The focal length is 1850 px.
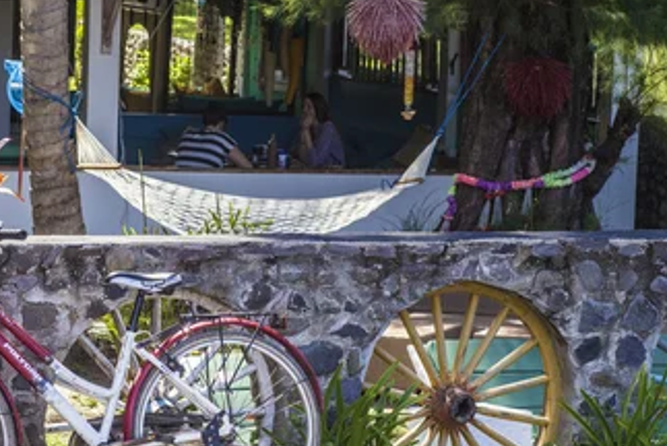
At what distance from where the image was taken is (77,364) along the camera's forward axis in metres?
10.6

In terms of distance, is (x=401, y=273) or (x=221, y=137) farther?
(x=221, y=137)

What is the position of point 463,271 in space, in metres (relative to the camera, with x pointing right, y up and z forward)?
(0.53, -0.20, 7.66)

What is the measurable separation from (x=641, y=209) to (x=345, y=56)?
318 centimetres

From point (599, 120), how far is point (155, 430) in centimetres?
939

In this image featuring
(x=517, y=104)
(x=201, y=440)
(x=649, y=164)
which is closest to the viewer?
(x=201, y=440)

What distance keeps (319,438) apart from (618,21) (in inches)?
224

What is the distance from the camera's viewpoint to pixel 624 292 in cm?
788

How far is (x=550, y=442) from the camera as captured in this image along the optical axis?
8049 millimetres

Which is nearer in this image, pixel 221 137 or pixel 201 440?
pixel 201 440

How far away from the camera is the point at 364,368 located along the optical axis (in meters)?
7.59

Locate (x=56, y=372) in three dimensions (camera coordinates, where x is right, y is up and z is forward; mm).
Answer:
(-1044, -565, 6980)

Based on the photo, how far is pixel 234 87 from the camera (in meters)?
17.6

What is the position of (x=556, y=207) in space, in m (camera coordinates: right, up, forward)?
(1.66, 0.12, 13.86)

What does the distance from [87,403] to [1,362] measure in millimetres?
524

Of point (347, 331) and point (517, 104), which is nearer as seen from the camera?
point (347, 331)

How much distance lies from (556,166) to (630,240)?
19.5 ft

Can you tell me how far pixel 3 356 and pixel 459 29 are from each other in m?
7.13

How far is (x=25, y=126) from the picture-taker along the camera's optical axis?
453 inches

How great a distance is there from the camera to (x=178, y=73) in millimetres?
17796

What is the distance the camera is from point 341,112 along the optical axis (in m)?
17.7

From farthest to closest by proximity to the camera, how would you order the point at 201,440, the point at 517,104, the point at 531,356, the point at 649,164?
the point at 649,164
the point at 517,104
the point at 531,356
the point at 201,440

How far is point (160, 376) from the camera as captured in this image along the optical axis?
273 inches
